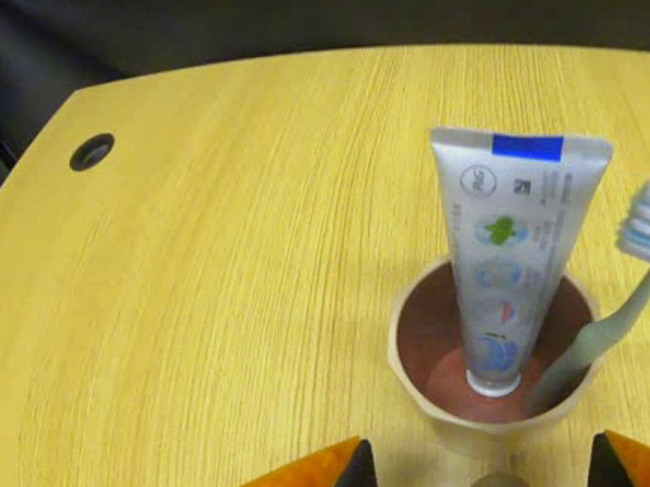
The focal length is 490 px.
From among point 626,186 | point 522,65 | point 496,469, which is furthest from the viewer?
point 522,65

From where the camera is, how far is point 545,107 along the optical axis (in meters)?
0.344

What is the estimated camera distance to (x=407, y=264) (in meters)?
0.288

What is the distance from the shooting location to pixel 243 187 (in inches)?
14.35

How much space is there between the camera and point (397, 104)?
386 mm

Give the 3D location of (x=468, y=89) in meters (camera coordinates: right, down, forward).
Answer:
(0.114, -0.150, 0.378)

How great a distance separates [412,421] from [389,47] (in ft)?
1.264

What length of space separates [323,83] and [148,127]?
7.26 inches

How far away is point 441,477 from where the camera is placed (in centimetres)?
20.7

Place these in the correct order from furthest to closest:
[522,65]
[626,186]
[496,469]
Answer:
[522,65] > [626,186] > [496,469]

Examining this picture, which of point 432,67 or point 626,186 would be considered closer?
point 626,186

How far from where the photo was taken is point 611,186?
0.918ft

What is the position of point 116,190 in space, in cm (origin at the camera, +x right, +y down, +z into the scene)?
(-19.2, -5.2, 40.6)

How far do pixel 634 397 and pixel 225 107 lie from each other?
42.5 cm

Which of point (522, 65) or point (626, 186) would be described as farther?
point (522, 65)

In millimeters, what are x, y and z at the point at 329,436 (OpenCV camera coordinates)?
(-4, 113, 235)

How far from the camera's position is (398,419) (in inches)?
9.12

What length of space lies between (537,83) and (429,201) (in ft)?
0.565

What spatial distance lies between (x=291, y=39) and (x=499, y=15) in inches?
7.76

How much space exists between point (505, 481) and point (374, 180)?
23.6cm

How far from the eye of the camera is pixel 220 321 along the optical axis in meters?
0.296

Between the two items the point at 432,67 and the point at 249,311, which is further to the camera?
the point at 432,67

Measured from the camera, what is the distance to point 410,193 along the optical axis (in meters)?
0.323
